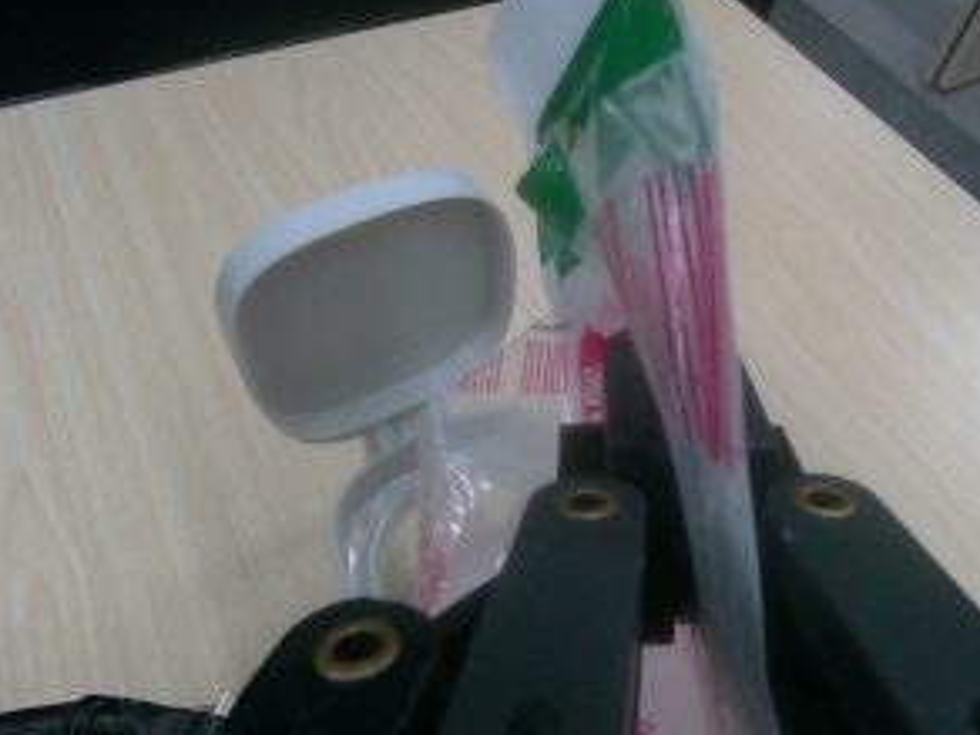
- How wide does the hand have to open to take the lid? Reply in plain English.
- That'd be about 73mm.
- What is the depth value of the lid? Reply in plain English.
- Roughly 178mm from the viewpoint.
